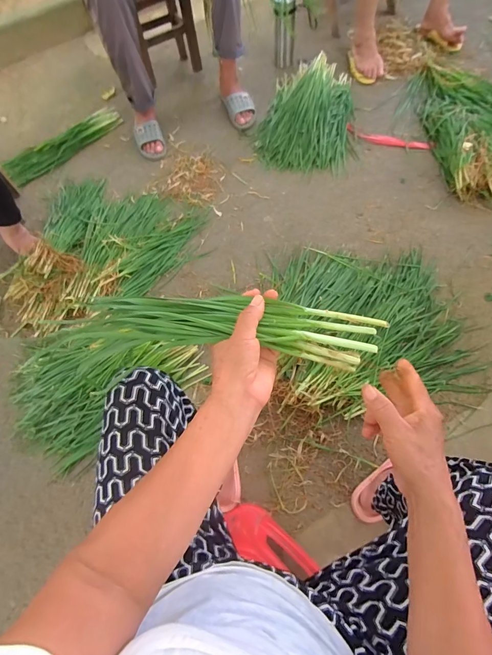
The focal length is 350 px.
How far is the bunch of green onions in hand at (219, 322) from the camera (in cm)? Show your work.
Edge pixels: (54, 333), (375, 353)
Real size ≈ 36.4 cm
Size in pixels = √((375 − 54)² + (353 − 333)²) = 322 px
Depth = focal length × real size / size in pixels = 350 × 36.4 / 322 = 39.6 cm
